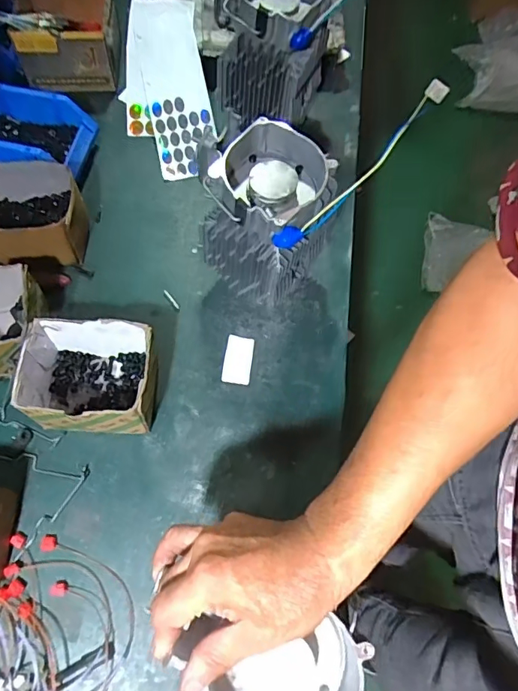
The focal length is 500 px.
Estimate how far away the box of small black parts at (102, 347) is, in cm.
59.2
